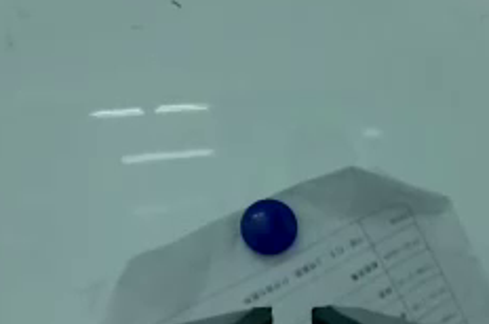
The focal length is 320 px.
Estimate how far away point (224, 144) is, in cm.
18.0
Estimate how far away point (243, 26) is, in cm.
22.3
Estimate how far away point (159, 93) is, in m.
0.186
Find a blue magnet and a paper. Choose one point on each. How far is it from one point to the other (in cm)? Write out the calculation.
Blue magnet: pixel (270, 224), depth ≈ 15.4 cm
Paper: pixel (382, 245), depth ≈ 17.0 cm
Difference in the image plane ≈ 6.3 cm
Depth difference = 17.0 - 15.4 = 1.6 cm
Distance = √(difference in the image plane² + depth difference²) = √(6.3² + 1.6²) = 6.5 cm
